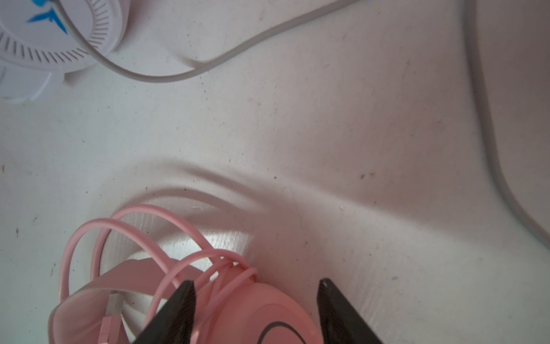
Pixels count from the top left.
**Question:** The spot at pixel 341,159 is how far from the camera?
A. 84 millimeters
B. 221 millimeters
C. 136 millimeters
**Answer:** C

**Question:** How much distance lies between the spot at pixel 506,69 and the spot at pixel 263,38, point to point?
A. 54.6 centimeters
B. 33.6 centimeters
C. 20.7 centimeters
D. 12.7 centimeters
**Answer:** D

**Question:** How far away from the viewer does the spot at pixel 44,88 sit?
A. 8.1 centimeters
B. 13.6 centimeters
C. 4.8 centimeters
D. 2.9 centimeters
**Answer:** B

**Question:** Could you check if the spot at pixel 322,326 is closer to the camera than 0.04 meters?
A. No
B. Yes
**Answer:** A

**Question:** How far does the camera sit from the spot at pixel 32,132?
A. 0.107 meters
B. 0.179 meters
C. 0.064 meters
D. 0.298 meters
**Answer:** B

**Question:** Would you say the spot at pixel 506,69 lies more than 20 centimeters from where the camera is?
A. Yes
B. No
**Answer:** B

